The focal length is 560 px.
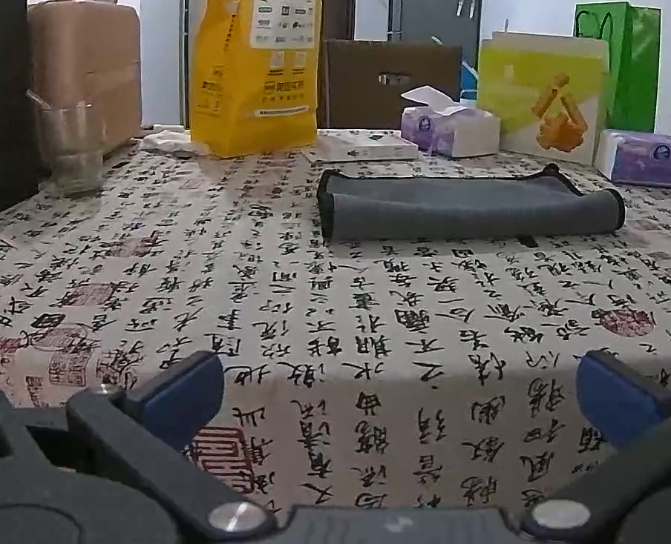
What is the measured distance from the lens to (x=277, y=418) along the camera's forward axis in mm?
300

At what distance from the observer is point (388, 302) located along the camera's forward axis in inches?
14.85

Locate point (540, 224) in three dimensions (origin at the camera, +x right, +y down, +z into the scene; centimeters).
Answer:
(18.9, -4.2, 48.8)

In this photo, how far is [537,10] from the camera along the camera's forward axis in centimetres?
216.7

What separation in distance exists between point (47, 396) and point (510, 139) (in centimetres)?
77.7

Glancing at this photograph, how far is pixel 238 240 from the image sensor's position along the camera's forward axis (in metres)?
0.48

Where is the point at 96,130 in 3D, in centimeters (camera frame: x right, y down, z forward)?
(-29.0, -16.2, 60.6)

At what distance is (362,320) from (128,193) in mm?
388

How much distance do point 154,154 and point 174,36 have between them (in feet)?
10.10

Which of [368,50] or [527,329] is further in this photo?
[368,50]

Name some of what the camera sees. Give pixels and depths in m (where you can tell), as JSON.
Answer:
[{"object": "yellow bag", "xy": [254, 52], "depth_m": 0.730}, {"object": "patterned tablecloth", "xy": [375, 303], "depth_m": 0.374}, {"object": "glass", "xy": [66, 144]}, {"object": "grey towel", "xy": [467, 206]}]

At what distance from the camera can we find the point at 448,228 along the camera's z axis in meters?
0.48

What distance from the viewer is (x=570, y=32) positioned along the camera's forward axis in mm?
1836

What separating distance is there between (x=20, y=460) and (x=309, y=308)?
30.1 centimetres

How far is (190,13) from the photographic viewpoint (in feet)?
12.53

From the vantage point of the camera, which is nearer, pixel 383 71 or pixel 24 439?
pixel 24 439

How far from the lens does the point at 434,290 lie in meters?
0.39

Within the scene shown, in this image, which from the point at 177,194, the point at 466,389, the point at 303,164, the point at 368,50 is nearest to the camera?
the point at 466,389
